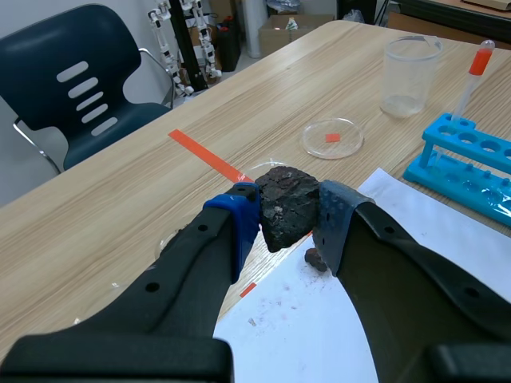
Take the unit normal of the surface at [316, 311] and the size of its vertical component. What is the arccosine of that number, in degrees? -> Roughly 1°.
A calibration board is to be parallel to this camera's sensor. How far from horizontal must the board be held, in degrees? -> Roughly 44°.
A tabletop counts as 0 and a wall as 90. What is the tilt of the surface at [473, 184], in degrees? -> Roughly 3°.
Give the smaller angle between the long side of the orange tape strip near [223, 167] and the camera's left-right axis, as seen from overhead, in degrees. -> Roughly 47°.
